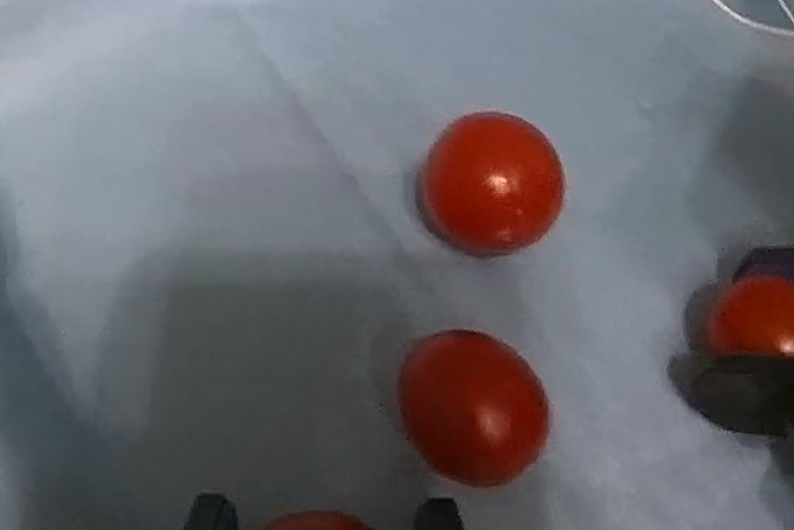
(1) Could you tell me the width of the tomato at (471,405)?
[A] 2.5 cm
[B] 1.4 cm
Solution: A
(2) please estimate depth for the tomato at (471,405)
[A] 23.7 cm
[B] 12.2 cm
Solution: B
